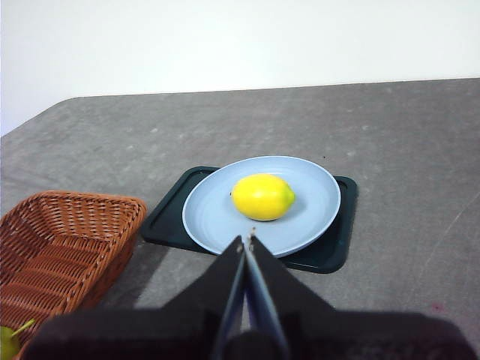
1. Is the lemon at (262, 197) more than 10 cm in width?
No.
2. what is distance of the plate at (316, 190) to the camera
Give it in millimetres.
440 mm.
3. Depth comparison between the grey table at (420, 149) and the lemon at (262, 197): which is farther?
The grey table.
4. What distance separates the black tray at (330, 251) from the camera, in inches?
14.5 in.
